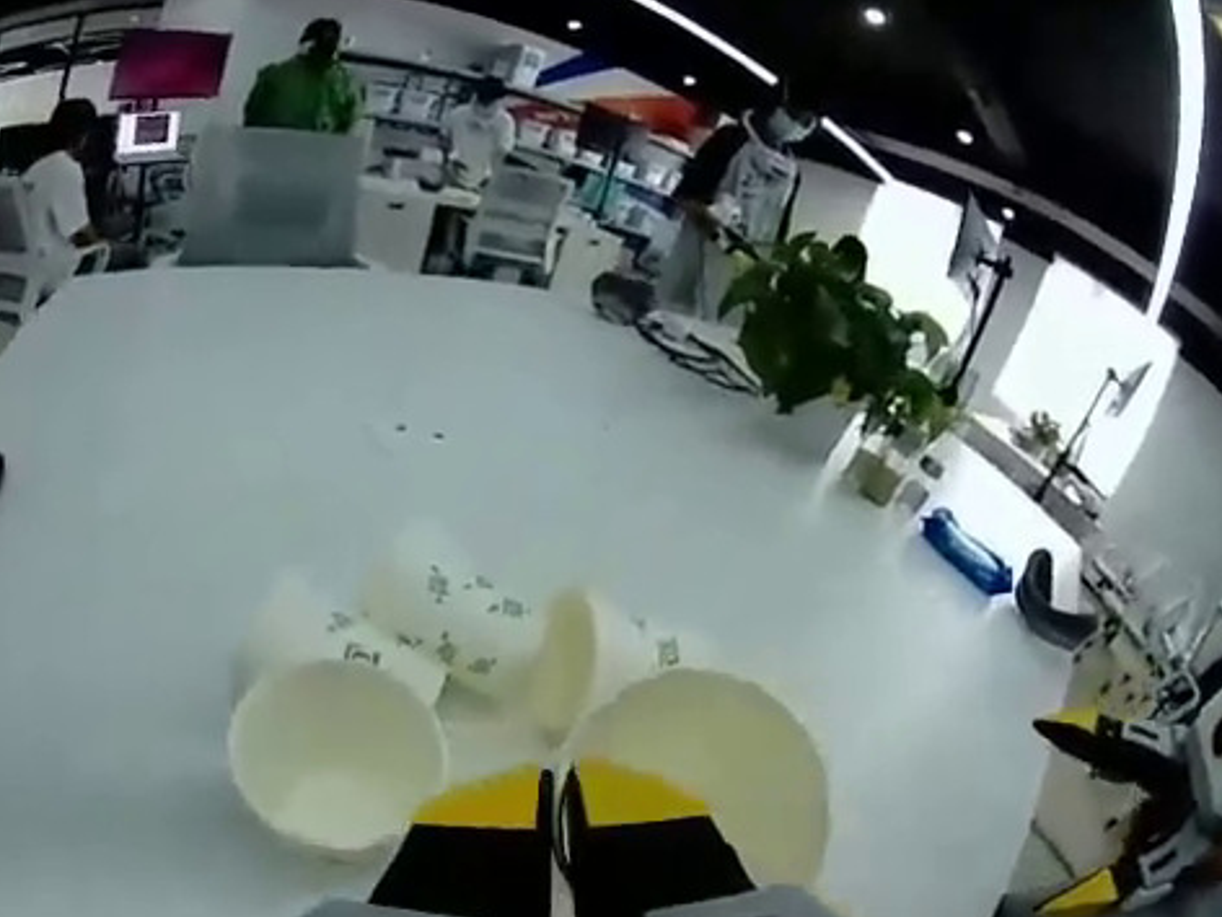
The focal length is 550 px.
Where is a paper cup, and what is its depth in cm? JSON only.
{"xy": [708, 731], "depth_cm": 12.6}
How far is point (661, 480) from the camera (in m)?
0.55
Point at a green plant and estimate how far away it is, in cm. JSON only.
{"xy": [824, 335], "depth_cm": 62.0}
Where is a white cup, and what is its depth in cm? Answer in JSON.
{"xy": [425, 594], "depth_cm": 25.3}
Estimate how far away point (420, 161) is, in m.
4.17
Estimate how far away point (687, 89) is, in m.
4.52
